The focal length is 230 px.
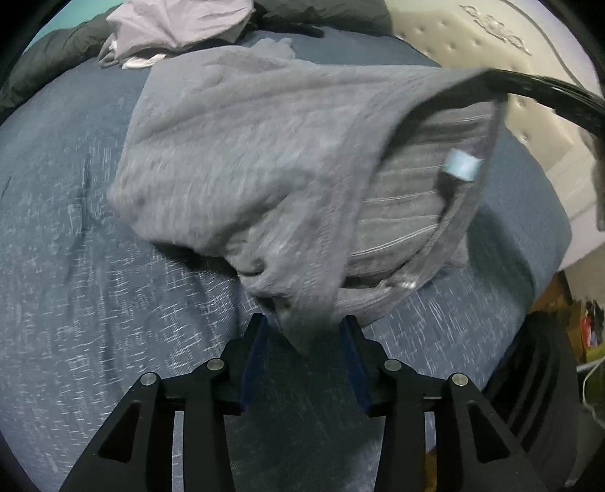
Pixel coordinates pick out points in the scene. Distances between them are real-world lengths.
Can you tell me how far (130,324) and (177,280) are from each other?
0.052 m

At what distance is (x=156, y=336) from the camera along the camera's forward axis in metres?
0.132

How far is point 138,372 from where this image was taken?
116 millimetres

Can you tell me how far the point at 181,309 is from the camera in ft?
0.473

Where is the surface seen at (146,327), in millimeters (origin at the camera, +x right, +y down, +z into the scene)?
(-114, 51, 133)

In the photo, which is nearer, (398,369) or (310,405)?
(398,369)

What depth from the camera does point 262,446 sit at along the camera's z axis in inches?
4.58

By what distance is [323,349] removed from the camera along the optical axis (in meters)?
0.155

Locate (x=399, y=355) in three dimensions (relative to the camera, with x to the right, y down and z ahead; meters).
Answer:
(0.075, 0.078, 0.160)

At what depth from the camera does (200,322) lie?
14.3 cm

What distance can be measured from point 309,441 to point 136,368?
132 millimetres

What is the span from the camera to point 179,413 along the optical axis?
11.1 cm

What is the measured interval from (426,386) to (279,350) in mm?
106

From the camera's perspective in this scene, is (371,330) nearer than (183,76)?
Yes

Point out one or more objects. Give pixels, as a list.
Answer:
- blue bedcover (76, 303)
- grey knit sweater (246, 151)
- pale blue label (461, 167)

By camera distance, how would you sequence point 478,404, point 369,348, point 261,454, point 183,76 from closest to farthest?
1. point 478,404
2. point 369,348
3. point 261,454
4. point 183,76

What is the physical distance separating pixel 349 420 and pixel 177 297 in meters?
0.152

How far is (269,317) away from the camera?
0.156 m
